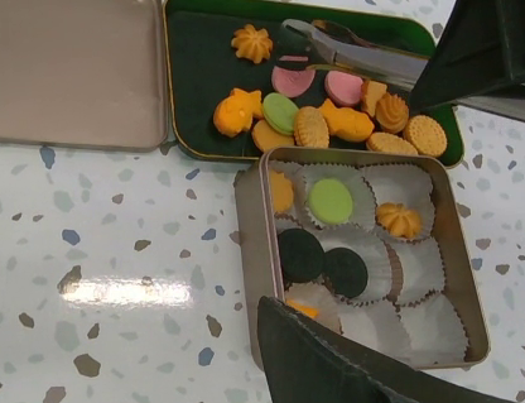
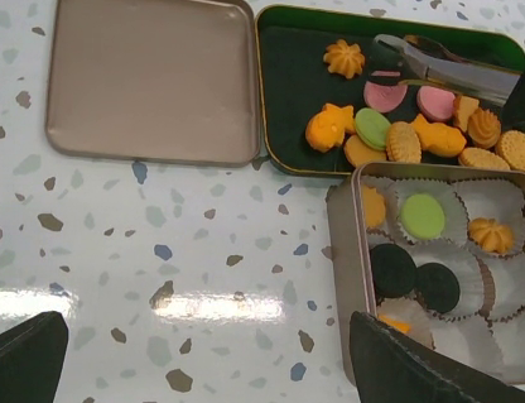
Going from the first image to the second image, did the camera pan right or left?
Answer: left
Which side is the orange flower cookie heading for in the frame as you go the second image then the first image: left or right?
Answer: left
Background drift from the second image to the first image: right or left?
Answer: left
